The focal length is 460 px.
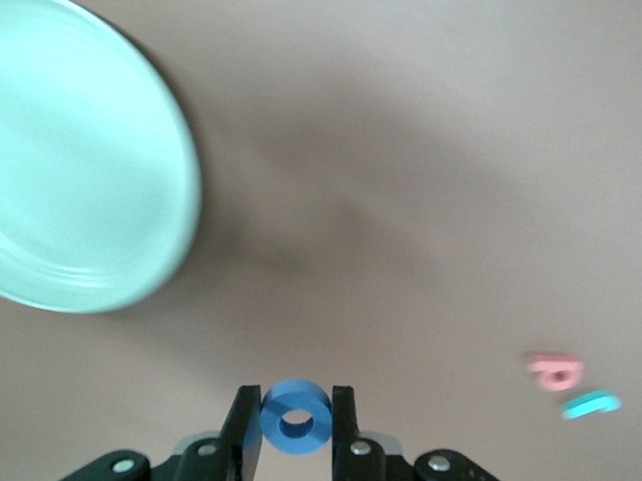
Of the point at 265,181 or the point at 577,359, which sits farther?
the point at 577,359

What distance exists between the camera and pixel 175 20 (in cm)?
25.7

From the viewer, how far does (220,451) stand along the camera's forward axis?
0.381ft

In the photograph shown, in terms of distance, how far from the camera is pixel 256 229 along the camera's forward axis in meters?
0.302

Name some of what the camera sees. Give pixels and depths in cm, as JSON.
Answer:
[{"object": "green plate", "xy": [52, 151], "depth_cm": 28.9}]

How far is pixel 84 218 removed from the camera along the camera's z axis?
0.304 m

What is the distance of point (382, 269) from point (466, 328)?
0.074m

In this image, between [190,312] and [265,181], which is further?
[190,312]

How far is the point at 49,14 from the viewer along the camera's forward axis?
25.2 centimetres

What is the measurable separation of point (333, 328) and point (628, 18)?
25.0cm

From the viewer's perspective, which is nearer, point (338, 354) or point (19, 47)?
point (19, 47)

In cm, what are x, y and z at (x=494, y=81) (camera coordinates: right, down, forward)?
(9.7, -8.9, 25.4)

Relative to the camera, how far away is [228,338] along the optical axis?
337mm

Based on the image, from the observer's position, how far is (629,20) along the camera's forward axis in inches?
9.31

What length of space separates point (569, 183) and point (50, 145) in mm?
320

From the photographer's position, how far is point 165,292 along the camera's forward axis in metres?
0.326

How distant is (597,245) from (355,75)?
18.3 centimetres

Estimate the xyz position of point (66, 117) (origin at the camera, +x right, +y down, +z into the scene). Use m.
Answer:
(-0.156, -0.075, 0.281)
